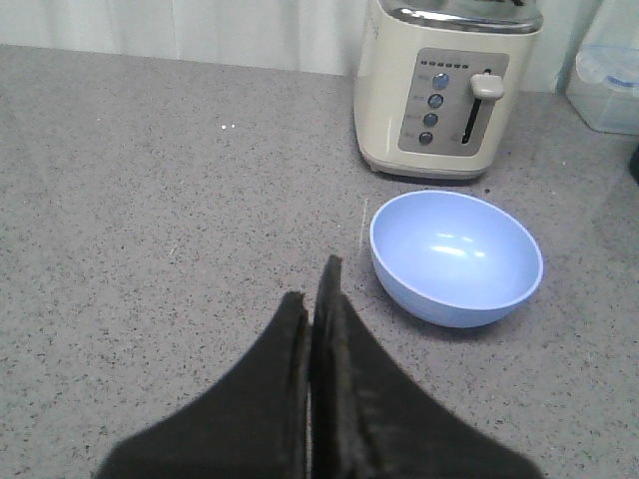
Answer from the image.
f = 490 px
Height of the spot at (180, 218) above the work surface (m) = 0.000
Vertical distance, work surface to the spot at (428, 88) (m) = 0.112
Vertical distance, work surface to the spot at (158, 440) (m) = 0.249
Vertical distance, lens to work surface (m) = 0.310
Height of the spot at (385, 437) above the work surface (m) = 0.248
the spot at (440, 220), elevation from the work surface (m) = 0.032
